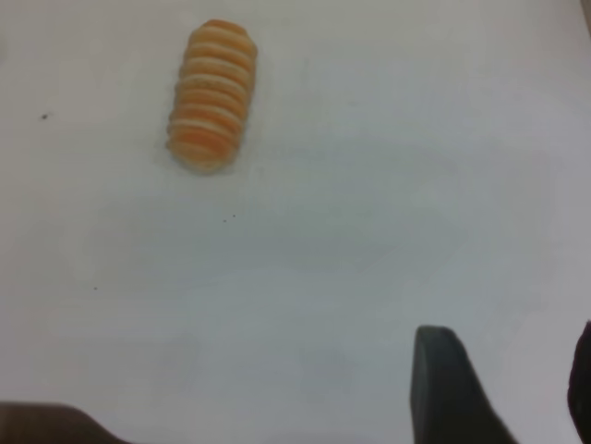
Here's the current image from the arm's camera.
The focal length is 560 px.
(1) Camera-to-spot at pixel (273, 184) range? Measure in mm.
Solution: The spot at pixel (273, 184) has a depth from the camera of 472mm.
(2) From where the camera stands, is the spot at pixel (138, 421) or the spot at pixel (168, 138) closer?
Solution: Of the two, the spot at pixel (138, 421) and the spot at pixel (168, 138), the one nearest the camera is the spot at pixel (138, 421).
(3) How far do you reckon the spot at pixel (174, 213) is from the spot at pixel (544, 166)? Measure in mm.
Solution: The spot at pixel (174, 213) and the spot at pixel (544, 166) sit about 318mm from each other.
